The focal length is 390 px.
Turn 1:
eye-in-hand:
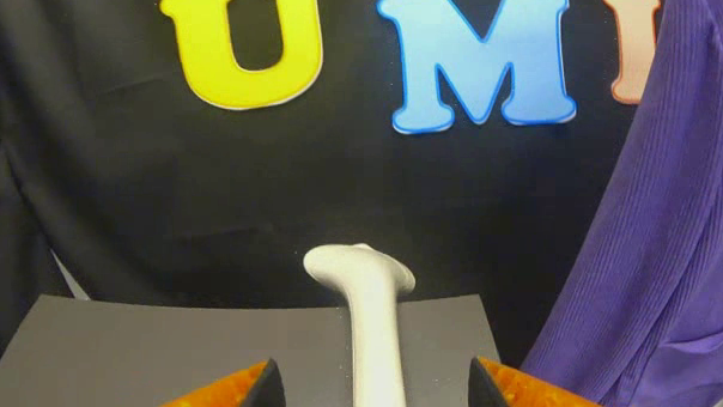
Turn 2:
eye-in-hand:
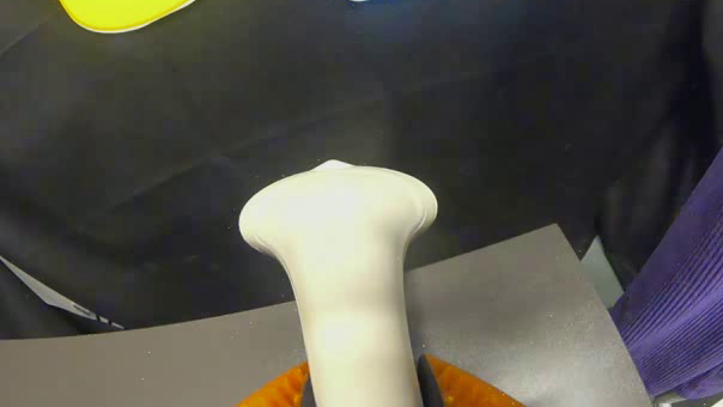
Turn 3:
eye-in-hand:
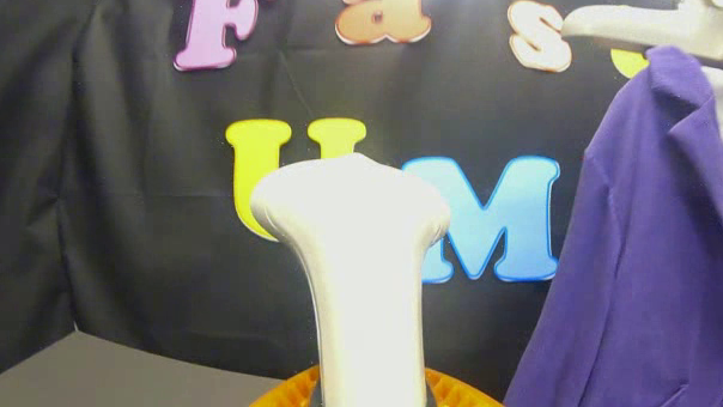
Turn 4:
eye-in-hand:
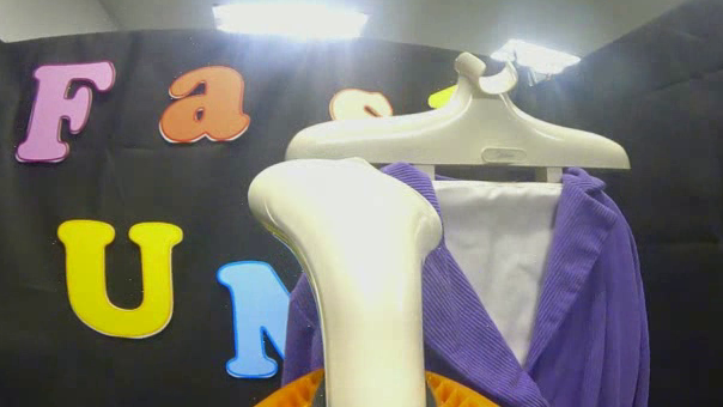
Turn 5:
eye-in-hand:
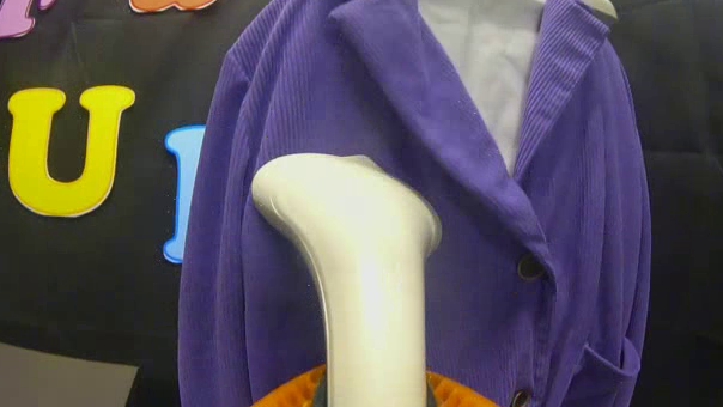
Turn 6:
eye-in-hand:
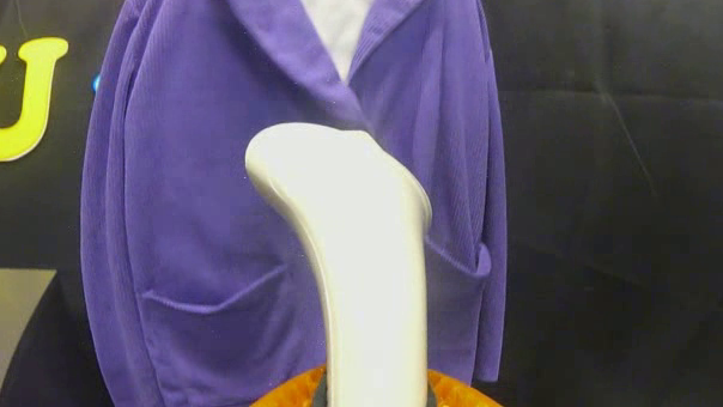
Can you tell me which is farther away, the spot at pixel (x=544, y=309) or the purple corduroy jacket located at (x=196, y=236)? The spot at pixel (x=544, y=309).
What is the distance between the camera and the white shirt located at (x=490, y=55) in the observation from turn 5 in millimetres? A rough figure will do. 272 millimetres.
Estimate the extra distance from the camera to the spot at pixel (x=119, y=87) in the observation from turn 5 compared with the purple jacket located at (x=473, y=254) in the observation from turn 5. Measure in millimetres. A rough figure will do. 446 millimetres.
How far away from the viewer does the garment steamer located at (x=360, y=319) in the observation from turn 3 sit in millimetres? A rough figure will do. 119 millimetres.
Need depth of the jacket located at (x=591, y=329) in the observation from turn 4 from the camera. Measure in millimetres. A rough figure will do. 308 millimetres.
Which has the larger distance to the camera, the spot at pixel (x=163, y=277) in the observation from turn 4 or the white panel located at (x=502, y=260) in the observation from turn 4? The spot at pixel (x=163, y=277) in the observation from turn 4.
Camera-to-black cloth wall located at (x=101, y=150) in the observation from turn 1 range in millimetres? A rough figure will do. 659 millimetres.
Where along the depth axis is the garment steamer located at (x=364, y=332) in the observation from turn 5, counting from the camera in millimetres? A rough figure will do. 116 millimetres.
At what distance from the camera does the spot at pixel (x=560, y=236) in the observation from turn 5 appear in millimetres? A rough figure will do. 265 millimetres.
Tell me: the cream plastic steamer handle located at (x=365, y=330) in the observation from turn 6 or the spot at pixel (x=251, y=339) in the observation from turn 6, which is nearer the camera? The cream plastic steamer handle located at (x=365, y=330) in the observation from turn 6.
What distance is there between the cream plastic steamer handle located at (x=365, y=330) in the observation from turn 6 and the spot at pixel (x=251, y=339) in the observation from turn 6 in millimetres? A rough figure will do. 251 millimetres.
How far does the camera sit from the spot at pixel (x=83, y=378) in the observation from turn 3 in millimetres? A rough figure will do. 347 millimetres.
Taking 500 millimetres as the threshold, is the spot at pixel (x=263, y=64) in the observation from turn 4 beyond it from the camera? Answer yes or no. Yes.
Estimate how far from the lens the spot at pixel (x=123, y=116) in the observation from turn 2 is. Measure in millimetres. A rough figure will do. 507 millimetres.
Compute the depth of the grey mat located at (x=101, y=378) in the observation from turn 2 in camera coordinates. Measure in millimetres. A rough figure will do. 190 millimetres.
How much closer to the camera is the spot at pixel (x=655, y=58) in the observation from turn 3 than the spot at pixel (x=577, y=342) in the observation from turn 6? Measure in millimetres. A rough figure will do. 403 millimetres.
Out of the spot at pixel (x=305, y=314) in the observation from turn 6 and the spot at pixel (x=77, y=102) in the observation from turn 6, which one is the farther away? The spot at pixel (x=77, y=102) in the observation from turn 6.
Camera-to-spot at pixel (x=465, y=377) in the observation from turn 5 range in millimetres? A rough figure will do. 252 millimetres.
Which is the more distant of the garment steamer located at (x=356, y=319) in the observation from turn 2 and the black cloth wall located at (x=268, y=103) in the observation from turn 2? The black cloth wall.
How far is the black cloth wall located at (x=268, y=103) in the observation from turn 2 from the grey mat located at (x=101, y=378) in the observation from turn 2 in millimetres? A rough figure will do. 494 millimetres.
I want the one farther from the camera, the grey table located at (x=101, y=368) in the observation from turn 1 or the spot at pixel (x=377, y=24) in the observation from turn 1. The spot at pixel (x=377, y=24) in the observation from turn 1.
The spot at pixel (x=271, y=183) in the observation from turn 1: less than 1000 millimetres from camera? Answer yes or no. Yes.
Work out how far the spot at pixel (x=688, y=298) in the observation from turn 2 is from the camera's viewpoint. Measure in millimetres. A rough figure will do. 157 millimetres.
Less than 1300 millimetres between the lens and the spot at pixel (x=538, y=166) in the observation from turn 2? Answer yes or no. Yes.
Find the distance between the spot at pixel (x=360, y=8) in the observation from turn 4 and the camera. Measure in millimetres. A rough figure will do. 2452 millimetres.
